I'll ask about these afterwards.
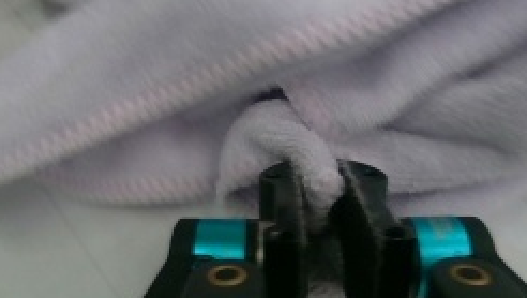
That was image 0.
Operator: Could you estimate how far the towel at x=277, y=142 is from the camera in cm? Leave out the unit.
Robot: 8.7
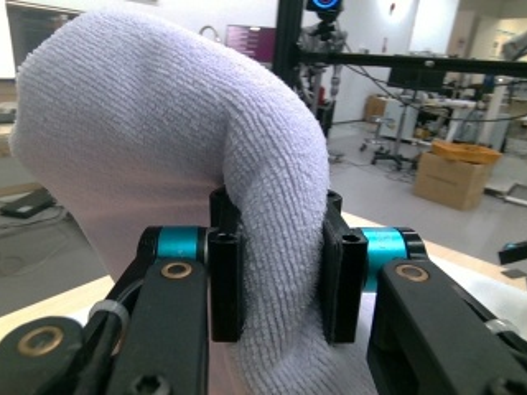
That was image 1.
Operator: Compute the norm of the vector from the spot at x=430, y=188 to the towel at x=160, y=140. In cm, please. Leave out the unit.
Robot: 314.5
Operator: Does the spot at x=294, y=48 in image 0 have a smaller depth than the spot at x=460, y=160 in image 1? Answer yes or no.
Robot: yes
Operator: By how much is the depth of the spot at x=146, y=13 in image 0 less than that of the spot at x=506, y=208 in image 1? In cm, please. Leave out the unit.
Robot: 288.3
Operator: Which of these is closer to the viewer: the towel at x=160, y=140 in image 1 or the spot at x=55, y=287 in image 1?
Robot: towel at x=160, y=140 in image 1
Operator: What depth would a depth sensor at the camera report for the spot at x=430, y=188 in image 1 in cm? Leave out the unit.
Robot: 292.8
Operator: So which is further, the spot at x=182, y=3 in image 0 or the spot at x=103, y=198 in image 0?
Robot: spot at x=103, y=198 in image 0
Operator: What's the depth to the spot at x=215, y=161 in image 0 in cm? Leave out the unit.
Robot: 10.2
